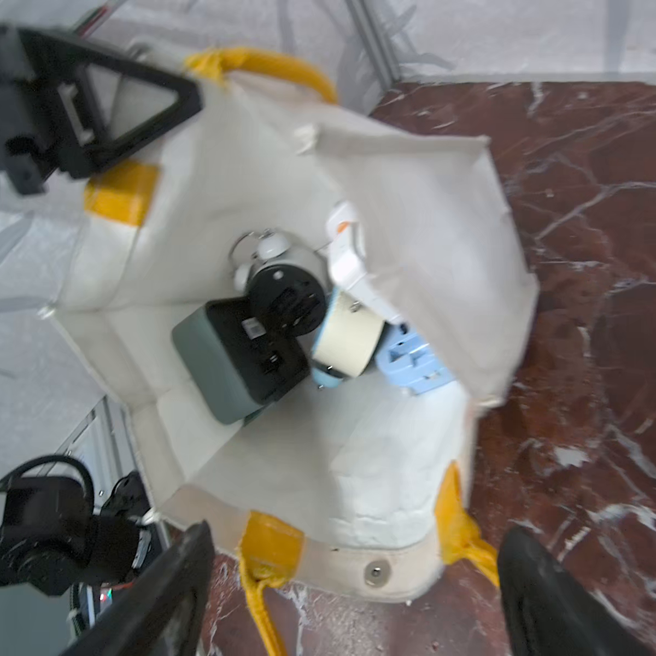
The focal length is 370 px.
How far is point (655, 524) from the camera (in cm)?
23.2
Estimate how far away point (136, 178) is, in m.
0.233
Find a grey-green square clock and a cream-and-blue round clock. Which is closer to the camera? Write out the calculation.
Grey-green square clock: pixel (209, 363), depth ≈ 29.2 cm
Cream-and-blue round clock: pixel (344, 340), depth ≈ 32.5 cm
Compare the depths: 29.2 < 32.5
Closer to the camera: grey-green square clock
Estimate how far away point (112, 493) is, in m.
0.483
